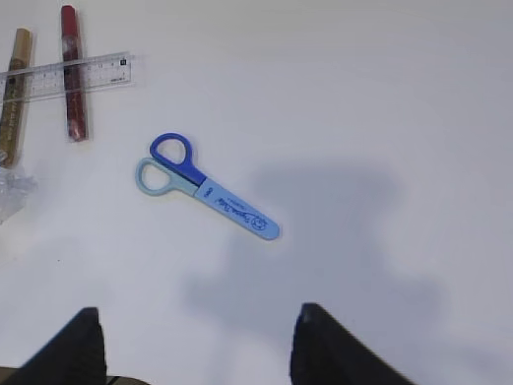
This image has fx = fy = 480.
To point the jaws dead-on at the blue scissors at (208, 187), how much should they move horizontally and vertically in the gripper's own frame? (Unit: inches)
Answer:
Go 0.6 inches to the right and 2.2 inches down.
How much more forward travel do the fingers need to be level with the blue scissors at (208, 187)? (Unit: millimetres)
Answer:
I'd say 238 millimetres.
